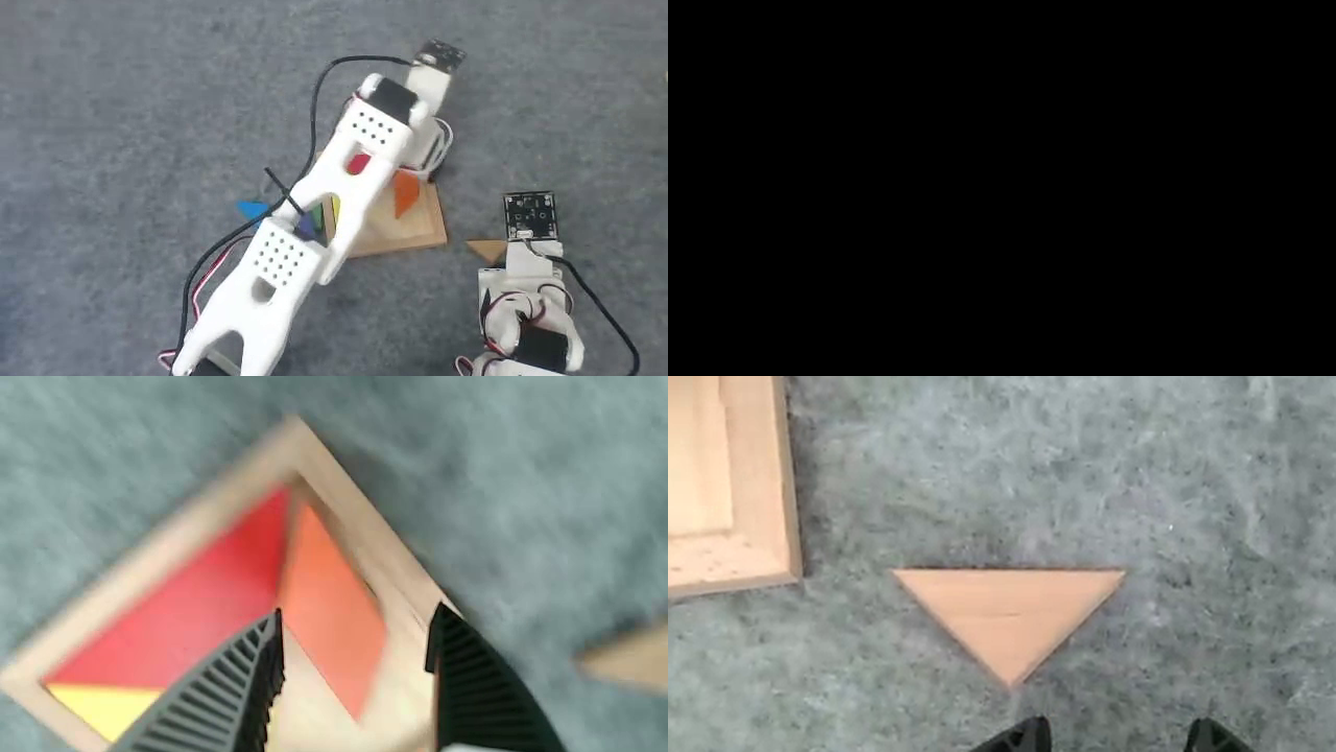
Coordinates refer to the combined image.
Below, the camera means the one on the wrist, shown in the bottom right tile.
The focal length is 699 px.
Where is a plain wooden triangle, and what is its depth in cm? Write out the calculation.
Pixel: (1008, 613)
Endpoints: (1007, 684), (1008, 569)
Span in pixels = sqrt((1008 - 1007)^2 + (684 - 569)^2) = 115 px
Physical span ≈ 2.4 cm
Distance from the camera = focal length * physical span / span in pixels = 699 * 2.4 / 115 = 14.6 cm
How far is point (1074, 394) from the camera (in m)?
0.164
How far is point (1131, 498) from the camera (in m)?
0.162
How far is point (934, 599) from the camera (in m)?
0.145
